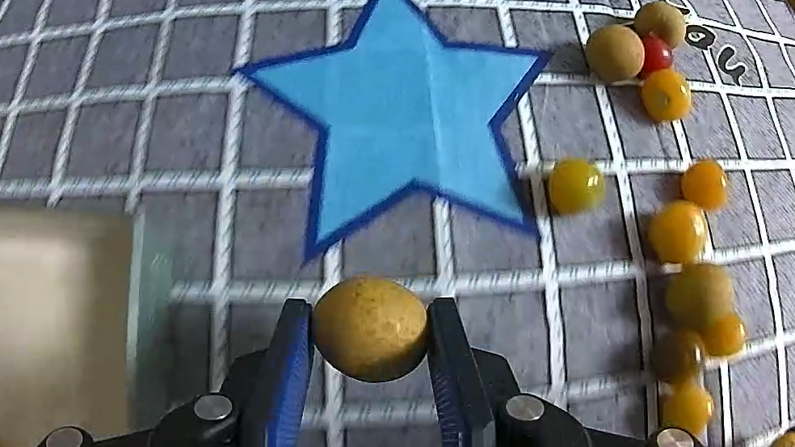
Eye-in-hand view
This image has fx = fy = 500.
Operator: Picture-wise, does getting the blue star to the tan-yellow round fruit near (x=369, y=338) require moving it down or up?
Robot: Down.
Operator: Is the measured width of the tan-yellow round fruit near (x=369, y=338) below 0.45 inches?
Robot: No.
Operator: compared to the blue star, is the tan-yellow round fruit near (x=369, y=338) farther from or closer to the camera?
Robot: Closer.
